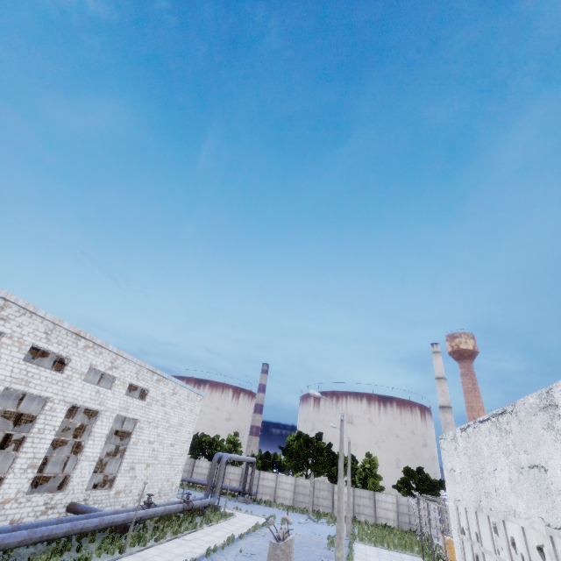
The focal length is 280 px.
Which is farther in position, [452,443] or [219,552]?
[219,552]

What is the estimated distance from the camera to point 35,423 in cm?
1727

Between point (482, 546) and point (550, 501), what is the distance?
619cm

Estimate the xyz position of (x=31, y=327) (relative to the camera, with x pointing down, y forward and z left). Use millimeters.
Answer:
(2840, 16984, 15100)

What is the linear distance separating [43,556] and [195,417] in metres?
20.9

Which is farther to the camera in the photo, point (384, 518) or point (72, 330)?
point (384, 518)

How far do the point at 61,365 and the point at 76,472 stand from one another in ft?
51.4

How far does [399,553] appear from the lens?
2577cm

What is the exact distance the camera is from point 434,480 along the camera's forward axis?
146 ft

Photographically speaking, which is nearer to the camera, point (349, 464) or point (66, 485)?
point (66, 485)

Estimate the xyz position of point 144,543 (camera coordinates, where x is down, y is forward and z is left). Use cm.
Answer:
(1632, 1738, 844)

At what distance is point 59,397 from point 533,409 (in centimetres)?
2439

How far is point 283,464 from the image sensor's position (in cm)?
4794

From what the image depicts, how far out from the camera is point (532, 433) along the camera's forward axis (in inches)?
287

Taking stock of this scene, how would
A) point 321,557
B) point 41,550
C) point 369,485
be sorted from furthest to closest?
point 369,485 > point 321,557 > point 41,550

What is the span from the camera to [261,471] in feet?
147

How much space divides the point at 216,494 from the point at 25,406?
22.2 meters

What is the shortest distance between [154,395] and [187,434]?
331 inches

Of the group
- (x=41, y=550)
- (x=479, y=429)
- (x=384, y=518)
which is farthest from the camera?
(x=384, y=518)

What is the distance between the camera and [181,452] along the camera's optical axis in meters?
31.4

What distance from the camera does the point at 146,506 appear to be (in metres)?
21.6

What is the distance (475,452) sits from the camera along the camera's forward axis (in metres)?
10.8

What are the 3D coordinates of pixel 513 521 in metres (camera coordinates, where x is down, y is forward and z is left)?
(7.11, 8.29, -6.88)
